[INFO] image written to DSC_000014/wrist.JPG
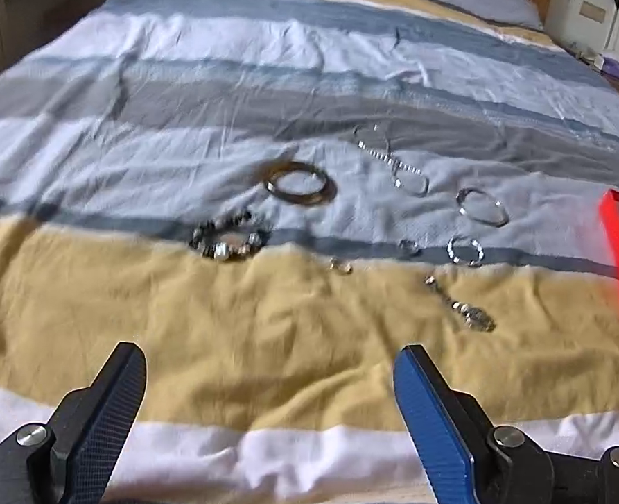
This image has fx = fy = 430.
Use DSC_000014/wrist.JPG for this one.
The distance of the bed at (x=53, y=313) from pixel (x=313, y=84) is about 54 cm.
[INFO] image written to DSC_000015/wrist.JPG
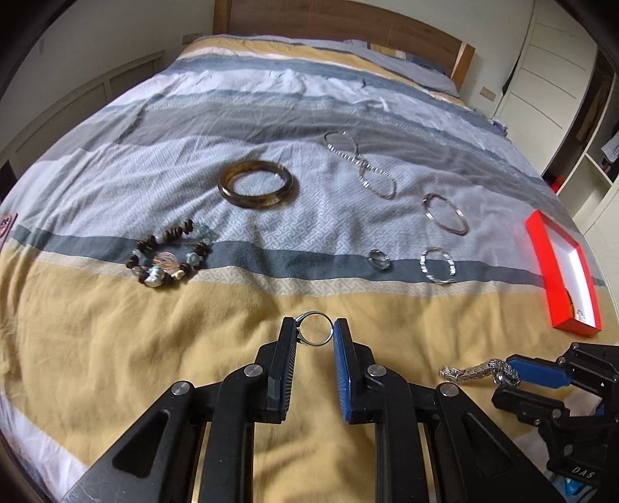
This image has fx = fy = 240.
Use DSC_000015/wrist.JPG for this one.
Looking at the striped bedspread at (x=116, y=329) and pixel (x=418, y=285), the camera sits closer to the striped bedspread at (x=116, y=329).
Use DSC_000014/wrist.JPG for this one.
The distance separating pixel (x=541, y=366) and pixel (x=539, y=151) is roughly 45 cm.
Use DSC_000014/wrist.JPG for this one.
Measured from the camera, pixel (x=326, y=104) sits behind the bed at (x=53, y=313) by 31 cm.
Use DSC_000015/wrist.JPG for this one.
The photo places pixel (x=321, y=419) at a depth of 12 cm.
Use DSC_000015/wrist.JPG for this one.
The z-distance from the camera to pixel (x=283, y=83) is 48 cm.
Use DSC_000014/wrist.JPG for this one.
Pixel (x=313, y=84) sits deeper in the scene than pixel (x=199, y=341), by 36 cm.
